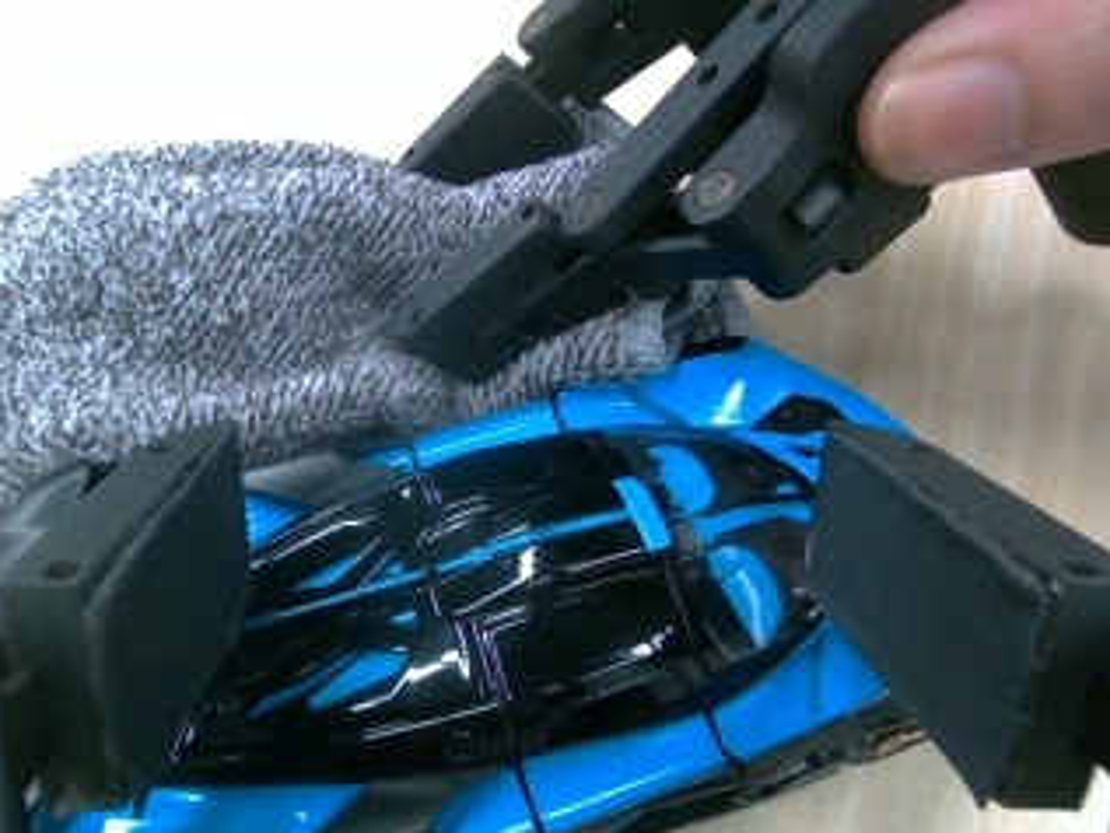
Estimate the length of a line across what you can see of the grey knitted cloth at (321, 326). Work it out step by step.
True size: about 4.7 cm
Edges: (271, 143), (351, 433)
Size in pixels = sqrt((351 - 271)^2 + (433 - 143)^2) = 301 px
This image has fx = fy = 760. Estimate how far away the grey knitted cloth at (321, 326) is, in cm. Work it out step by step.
Depth = focal length * true size / size in pixels = 760 * 4.7 / 301 = 11.9 cm
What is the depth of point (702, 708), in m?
0.093
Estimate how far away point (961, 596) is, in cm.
6.7
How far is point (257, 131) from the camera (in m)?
0.227
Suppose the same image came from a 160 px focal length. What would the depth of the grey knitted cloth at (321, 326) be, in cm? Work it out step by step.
Depth = focal length * true size / size in pixels = 160 * 4.7 / 301 = 2.5 cm
